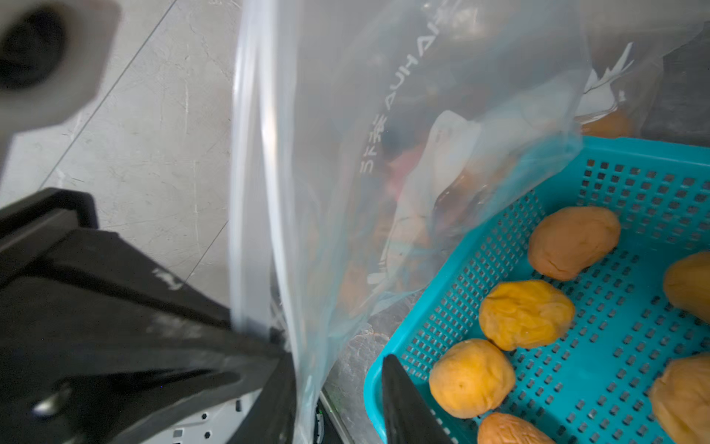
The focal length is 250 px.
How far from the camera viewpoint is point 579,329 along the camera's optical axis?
0.266 m

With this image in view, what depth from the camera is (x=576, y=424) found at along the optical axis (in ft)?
0.787

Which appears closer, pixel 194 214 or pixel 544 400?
pixel 544 400

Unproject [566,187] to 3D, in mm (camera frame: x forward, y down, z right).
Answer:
(279, -37, 252)

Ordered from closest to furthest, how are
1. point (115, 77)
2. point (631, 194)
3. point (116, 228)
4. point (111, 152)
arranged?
point (631, 194), point (115, 77), point (111, 152), point (116, 228)

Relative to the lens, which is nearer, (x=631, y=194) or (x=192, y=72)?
(x=631, y=194)

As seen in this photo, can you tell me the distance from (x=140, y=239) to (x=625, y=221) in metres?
0.701

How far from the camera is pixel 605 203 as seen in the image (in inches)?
10.48

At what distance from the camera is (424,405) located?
6.5 cm

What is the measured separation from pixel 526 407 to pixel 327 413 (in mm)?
276

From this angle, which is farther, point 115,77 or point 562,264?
point 115,77

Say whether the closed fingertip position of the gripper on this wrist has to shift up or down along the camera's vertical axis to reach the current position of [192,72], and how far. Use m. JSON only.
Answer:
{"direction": "up", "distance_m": 0.282}

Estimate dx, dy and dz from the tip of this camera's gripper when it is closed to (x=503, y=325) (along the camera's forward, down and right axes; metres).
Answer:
(0.174, 0.054, 0.174)

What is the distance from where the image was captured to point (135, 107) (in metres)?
0.389

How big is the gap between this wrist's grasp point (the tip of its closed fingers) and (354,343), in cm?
35.7

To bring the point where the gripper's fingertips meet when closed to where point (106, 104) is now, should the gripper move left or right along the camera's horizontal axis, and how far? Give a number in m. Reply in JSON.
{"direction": "left", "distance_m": 0.353}

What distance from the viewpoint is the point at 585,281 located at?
0.279m

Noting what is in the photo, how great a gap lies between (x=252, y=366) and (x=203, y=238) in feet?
1.653

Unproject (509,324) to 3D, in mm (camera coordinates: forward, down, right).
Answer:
(264, 101, 178)

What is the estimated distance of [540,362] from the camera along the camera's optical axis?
273 millimetres

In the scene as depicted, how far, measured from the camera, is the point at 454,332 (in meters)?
0.307

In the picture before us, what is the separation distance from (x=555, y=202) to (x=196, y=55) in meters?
0.557

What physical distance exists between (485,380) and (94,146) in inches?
23.62

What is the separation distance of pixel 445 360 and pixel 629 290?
20.1cm

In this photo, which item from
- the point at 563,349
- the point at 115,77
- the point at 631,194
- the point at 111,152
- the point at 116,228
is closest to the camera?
the point at 631,194

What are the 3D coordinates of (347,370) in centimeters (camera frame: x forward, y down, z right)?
(41.0, 22.8, 0.8)

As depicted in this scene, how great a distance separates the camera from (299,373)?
8.9 centimetres
